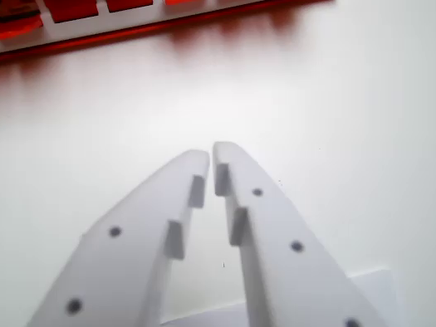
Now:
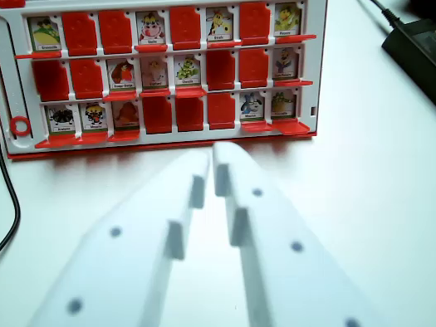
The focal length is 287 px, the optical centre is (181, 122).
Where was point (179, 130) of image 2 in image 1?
[112, 9]
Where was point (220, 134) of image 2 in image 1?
[185, 10]
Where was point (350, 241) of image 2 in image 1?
[388, 152]
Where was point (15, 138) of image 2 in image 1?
out of view
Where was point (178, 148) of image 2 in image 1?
[117, 43]
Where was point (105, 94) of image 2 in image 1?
out of view
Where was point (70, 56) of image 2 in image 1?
out of view
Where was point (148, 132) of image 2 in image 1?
[56, 19]
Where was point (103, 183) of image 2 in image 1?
[5, 113]
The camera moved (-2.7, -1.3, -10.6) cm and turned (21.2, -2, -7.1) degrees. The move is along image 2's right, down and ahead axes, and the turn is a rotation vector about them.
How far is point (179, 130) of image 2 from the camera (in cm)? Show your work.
Match in image 1: (112, 9)
Lens distortion: small
With the camera's turn undone = (112, 9) rotated by (-21.2, 2, 7.1) degrees = (134, 114)
Parallax in x = 134 - 179 = -45 px
Pixels from centre = 134 - 181 = -47 px
Depth = (focal length * move right - pixels from centre * move ahead) / parallax = (287 * (-2.7) - (-47) * (-10.6)) / (-45) = (-774.9 - 498.2) / (-45) = -1273.1 / (-45) = 28.3 cm
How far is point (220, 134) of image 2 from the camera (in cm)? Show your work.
Match in image 1: (185, 10)
Lens distortion: small
With the camera's turn undone = (185, 10) rotated by (-21.2, 2, 7.1) degrees = (201, 123)
Parallax in x = 201 - 220 = -19 px
Pixels from centre = 201 - 181 = 20 px
Depth = (focal length * move right - pixels from centre * move ahead) / parallax = (287 * (-2.7) - 20 * (-10.6)) / (-19) = (-774.9 - (-212)) / (-19) = -562.9 / (-19) = 29.6 cm
